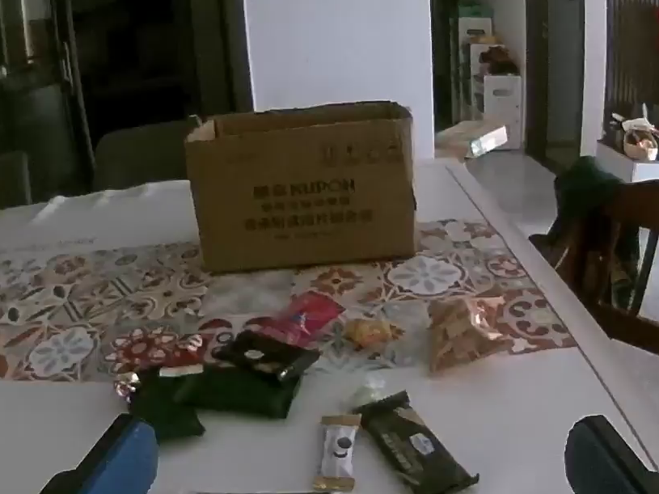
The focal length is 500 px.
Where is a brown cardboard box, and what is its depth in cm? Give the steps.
Pixel: (315, 185)
Endpoints: (192, 195), (411, 177)
Span in pixels = √((411 - 192)² + (195 - 177)²) = 220 px
True span ≈ 22.6 cm
Depth = focal length · true span / span in pixels = 500 · 22.6 / 220 = 51.4 cm
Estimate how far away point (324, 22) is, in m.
1.45
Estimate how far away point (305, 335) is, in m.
0.41
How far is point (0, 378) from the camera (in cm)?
37.7
